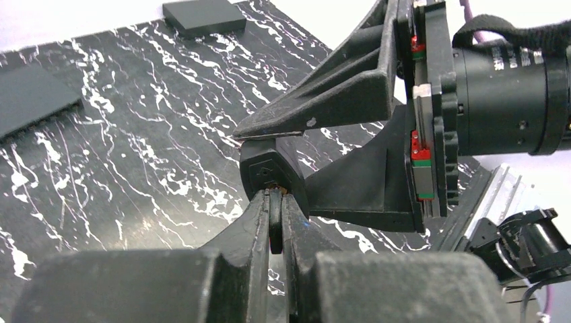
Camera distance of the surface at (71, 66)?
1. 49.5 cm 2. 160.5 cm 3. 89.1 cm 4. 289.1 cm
1
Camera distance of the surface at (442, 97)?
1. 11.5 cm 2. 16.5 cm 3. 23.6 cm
1
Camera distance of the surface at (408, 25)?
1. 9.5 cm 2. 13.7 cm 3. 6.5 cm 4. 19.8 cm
2
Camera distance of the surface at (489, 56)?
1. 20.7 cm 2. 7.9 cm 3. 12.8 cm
3
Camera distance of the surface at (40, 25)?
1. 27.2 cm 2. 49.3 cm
2
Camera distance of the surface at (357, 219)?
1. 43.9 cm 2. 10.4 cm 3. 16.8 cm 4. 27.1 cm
3
